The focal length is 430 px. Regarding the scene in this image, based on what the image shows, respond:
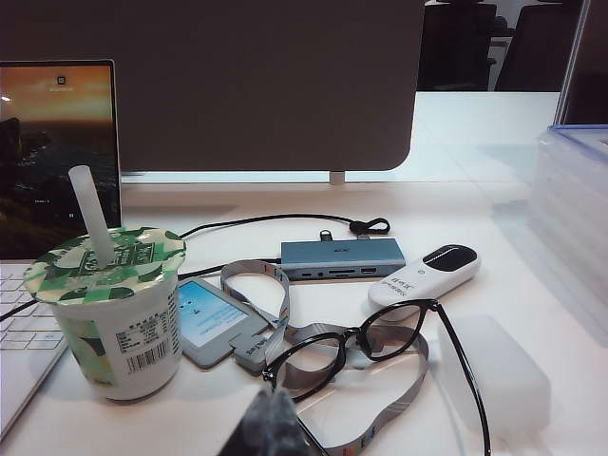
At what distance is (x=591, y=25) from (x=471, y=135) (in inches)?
13.92

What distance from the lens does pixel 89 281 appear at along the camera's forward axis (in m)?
0.25

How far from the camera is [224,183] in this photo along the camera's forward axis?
639 mm

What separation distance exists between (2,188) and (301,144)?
349 mm

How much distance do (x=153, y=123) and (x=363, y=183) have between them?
30.5cm

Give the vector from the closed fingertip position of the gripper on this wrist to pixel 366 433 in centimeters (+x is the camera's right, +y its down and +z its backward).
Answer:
(4.2, 8.2, -15.4)

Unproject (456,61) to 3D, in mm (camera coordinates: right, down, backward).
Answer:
(982, -1106, -2902)

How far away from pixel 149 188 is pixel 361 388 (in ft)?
1.50

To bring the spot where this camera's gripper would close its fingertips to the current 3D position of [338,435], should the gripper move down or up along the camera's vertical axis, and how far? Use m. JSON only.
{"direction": "down", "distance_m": 0.087}

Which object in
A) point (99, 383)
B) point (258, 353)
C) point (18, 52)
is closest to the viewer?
point (99, 383)

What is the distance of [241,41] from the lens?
0.54m

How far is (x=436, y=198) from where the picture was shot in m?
0.58

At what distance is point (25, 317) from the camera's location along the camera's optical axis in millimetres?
353

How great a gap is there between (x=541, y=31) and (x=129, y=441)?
90.28 inches

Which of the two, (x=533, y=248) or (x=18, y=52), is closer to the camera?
(x=533, y=248)

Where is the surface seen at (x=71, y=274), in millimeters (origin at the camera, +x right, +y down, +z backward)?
(-139, 28, -255)

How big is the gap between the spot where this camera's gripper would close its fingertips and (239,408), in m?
0.20

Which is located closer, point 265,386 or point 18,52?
point 265,386

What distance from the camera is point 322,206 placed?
56.5 centimetres

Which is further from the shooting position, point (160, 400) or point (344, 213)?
point (344, 213)

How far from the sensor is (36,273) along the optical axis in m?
0.25

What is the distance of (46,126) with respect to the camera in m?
0.42

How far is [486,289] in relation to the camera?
395 millimetres

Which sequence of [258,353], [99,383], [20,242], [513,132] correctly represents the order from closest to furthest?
[99,383] → [258,353] → [20,242] → [513,132]

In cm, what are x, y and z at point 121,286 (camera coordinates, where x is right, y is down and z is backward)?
(-10.5, 3.3, -24.1)

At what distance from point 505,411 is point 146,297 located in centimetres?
22.8

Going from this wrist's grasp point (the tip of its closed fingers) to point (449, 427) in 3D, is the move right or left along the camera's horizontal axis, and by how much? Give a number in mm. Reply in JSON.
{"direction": "right", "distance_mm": 94}
